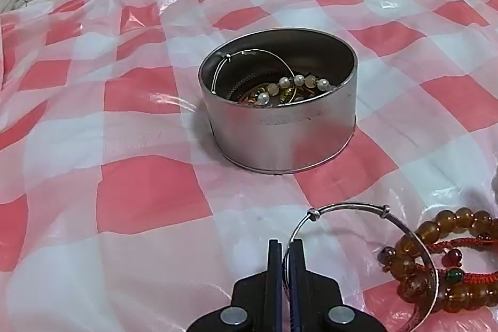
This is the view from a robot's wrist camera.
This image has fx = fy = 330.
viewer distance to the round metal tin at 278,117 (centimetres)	16.9
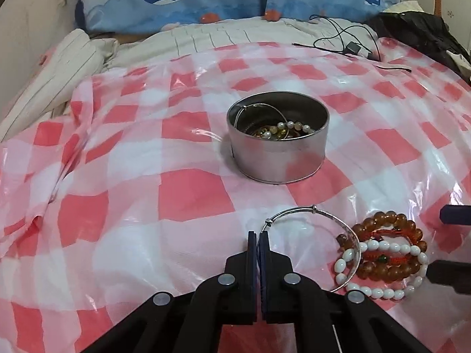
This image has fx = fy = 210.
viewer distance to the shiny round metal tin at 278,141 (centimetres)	15.8
